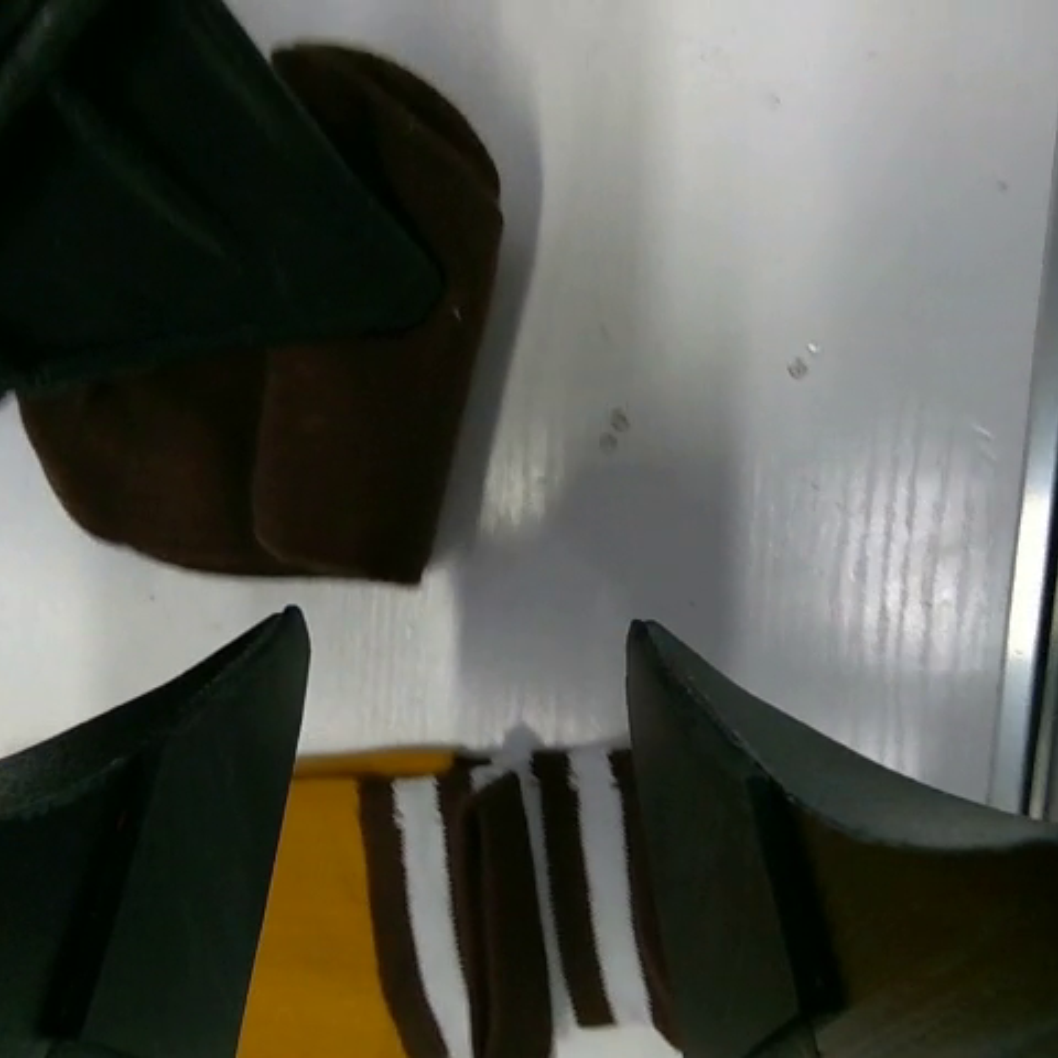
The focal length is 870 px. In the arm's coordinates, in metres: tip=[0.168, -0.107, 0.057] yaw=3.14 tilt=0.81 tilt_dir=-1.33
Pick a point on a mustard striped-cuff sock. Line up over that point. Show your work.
Mustard striped-cuff sock: at (481, 926)
Going straight down, the gripper lands at: (533, 589)
Offset right in the image ≈ -0.010 m
Offset up in the image ≈ -0.080 m
Image right, in the arm's axes = (cos(yaw), sin(yaw)) = (cos(3.14), sin(3.14)) = (-1.000, 0.002)
Image up, in the arm's axes = (-sin(yaw), cos(yaw)) = (-0.002, -1.000)
Move = offset right × image right + offset up × image up = -0.010 × (-1.000, 0.002) + (-0.080) × (-0.002, -1.000) = (0.010, 0.080) m
Goal = tip + move = (0.168, -0.107) + (0.010, 0.080) = (0.178, -0.027) m
Length of the move = √(0.010² + 0.080²) = 0.081 m
Lined up before the move (within 0.02 m)? 0.081 ≥ 0.02, so no
